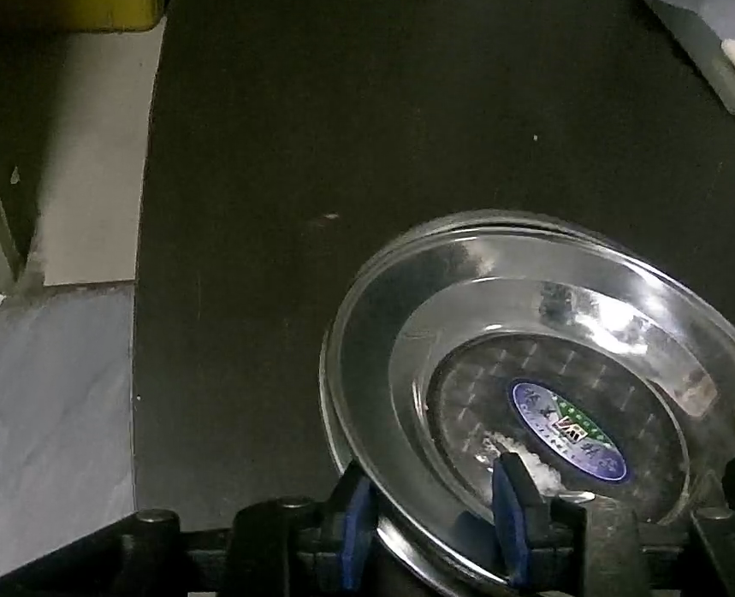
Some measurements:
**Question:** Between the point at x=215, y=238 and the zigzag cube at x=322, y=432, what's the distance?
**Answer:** This photo doesn't show any zigzag cube.

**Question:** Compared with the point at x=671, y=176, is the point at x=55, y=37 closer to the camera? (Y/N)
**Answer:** N

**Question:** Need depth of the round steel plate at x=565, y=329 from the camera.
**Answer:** 0.199 m

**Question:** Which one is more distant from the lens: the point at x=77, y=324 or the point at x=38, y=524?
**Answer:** The point at x=77, y=324

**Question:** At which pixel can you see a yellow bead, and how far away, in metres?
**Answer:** I can't find the yellow bead in this picture.

